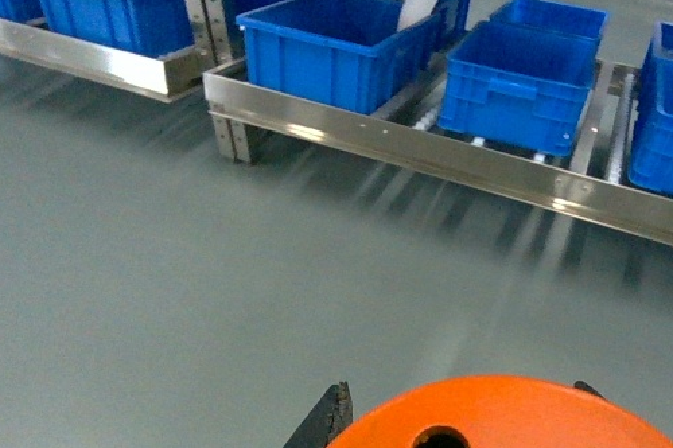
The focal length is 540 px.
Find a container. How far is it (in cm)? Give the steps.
Pixel: (520, 82)
Opposite edges: (448, 72), (584, 100)
Size in pixels = sqrt((584 - 448)^2 + (100 - 72)^2) = 139 px
True size: about 30.3 cm
Distance from the camera = focal length * true size / size in pixels = 540 * 30.3 / 139 = 117.7 cm
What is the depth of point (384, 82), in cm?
129.9
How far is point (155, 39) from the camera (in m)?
1.416
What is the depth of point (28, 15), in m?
1.519
